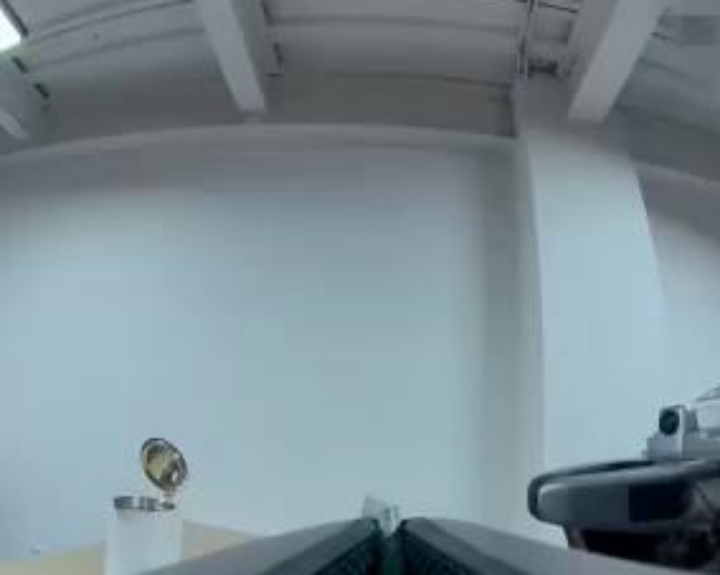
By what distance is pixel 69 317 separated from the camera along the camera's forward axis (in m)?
1.583

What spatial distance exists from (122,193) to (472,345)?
6.041ft

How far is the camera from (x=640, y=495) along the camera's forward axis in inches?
5.87

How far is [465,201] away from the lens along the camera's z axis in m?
1.616

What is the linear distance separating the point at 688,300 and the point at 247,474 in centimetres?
199.9

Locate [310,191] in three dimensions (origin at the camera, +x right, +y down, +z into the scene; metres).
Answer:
(-0.221, -0.432, 1.688)

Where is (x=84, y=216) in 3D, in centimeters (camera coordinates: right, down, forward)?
(-144.5, -39.4, 177.4)

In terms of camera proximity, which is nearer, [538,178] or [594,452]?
[594,452]

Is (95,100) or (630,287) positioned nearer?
(630,287)

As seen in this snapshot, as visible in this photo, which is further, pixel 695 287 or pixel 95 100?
pixel 95 100

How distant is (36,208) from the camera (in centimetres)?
183.8

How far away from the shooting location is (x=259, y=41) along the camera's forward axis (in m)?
1.569

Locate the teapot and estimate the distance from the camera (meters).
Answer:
(140, 533), 0.617 meters

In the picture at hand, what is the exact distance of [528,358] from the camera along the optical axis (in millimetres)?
1264

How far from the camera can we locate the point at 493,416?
1300 mm

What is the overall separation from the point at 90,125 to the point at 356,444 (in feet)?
7.167

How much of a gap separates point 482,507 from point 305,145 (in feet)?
5.654

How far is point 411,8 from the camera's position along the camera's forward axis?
1.442m
